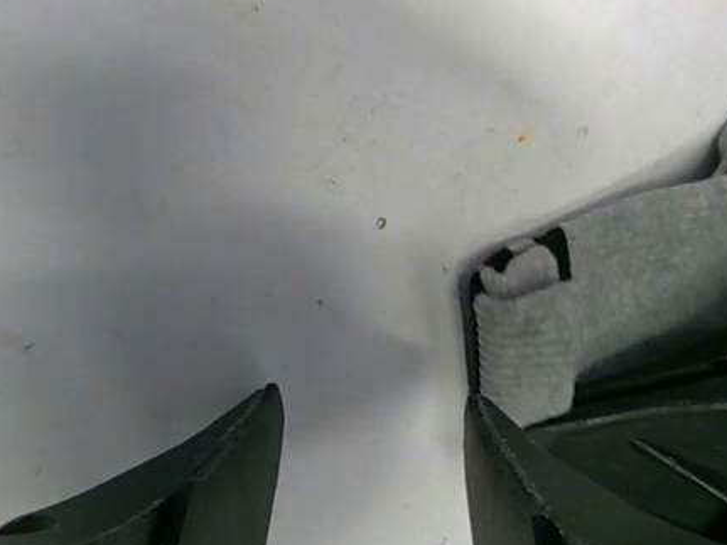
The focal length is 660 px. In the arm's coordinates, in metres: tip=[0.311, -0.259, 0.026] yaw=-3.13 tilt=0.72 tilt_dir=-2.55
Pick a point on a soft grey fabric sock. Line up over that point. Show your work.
Soft grey fabric sock: at (653, 269)
Spot straight below the gripper: (331, 372)
Offset right in the picture ≈ 0.109 m
Offset up in the picture ≈ 0.004 m
Picture right, in the arm's axes = (cos(yaw), sin(yaw)) = (cos(-3.13), sin(-3.13)) = (-1.000, -0.012)
Picture up, in the arm's axes = (-sin(yaw), cos(yaw)) = (0.012, -1.000)
Move = offset right × picture right + offset up × picture up = 0.109 × (-1.000, -0.012) + 0.004 × (0.012, -1.000) = (-0.109, -0.005) m
Goal = tip + move = (0.311, -0.259) + (-0.109, -0.005) = (0.202, -0.264) m
Length of the move = √((-0.109)² + (-0.005)²) = 0.109 m
Lined up before the move (within 0.02 m)? 0.109 ≥ 0.02, so no
